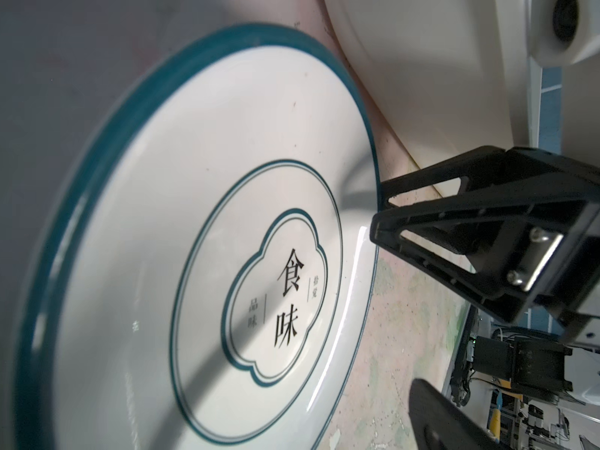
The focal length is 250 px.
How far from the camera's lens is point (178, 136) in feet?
0.20

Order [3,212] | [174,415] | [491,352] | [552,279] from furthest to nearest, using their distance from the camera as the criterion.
[491,352] → [552,279] → [174,415] → [3,212]

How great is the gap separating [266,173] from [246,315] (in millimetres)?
57

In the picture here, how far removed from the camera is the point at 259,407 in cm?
11.8

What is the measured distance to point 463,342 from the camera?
458mm

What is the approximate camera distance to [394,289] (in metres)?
0.24

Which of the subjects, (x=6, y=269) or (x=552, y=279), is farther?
(x=552, y=279)

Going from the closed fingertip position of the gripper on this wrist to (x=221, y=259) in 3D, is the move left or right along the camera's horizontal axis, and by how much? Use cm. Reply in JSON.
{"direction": "left", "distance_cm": 2.6}

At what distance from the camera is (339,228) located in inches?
6.11

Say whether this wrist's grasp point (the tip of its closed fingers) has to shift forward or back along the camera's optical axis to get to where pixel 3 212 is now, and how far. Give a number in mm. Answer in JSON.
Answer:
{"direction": "back", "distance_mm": 31}

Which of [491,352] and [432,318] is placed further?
[491,352]

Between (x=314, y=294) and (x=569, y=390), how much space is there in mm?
477

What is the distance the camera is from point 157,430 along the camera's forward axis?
0.07 metres

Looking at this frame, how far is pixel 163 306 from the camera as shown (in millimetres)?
76

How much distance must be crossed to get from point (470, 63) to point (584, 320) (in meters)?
0.11

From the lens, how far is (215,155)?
7.4cm

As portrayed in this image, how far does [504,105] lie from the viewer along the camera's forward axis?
134 mm

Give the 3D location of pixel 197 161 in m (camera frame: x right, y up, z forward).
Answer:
(-0.028, 0.016, 0.069)

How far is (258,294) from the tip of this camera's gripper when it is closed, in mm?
36

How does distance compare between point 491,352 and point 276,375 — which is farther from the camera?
point 491,352

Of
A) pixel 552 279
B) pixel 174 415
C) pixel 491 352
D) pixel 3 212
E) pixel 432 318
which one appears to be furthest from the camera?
pixel 491 352

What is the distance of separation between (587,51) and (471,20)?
38mm

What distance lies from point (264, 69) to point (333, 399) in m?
0.18

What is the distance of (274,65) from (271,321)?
0.10 metres

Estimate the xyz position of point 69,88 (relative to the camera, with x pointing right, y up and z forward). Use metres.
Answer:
(-0.064, 0.035, 0.070)

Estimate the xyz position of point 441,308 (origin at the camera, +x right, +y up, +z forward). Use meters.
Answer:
(0.205, -0.115, 0.368)

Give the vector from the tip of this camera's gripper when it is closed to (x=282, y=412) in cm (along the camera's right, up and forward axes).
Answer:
(-0.7, -4.1, 4.1)
